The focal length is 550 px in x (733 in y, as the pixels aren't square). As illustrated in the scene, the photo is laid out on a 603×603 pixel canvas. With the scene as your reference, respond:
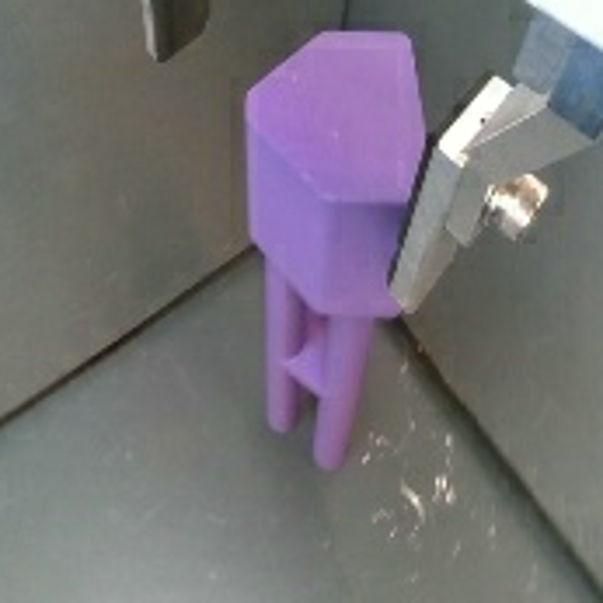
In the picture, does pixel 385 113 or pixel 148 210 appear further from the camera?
pixel 148 210

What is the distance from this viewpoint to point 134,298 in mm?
281

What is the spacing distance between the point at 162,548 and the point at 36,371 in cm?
9.1

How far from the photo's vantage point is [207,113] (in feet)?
0.940

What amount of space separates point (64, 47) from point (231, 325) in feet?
0.448

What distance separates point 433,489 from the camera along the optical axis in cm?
26.5

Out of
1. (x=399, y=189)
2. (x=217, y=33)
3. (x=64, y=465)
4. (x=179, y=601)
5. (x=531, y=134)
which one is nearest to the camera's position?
(x=531, y=134)

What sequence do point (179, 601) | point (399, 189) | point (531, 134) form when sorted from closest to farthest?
point (531, 134) < point (399, 189) < point (179, 601)

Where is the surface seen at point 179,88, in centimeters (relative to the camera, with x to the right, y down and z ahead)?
(-6.4, -8.4, 27.8)

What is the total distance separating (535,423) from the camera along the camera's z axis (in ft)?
0.838

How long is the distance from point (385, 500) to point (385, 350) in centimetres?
6.0

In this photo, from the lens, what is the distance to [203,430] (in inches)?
10.66

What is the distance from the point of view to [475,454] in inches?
10.78

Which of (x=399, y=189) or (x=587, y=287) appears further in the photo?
(x=587, y=287)

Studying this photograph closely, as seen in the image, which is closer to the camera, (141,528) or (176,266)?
(141,528)

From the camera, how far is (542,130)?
0.096 metres

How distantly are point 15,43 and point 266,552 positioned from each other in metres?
0.211

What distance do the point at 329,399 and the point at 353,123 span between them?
0.100 m

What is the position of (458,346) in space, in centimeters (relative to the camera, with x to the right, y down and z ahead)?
(7.5, 1.6, 27.4)

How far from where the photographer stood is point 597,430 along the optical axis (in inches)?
9.57

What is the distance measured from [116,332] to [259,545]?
4.26 inches

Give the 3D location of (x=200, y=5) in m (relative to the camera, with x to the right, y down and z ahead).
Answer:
(-0.028, -0.062, 0.146)

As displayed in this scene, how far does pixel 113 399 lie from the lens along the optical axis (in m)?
0.274
